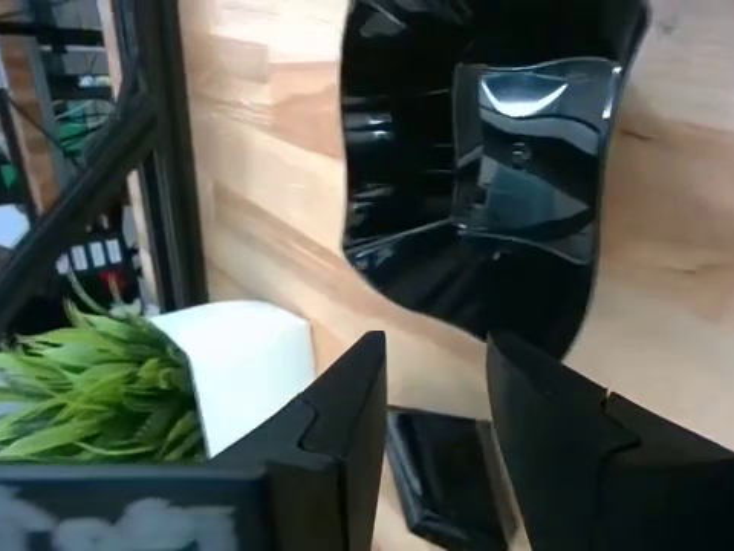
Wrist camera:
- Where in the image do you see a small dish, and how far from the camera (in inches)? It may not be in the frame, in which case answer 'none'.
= (439, 475), 8 in
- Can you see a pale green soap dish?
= no
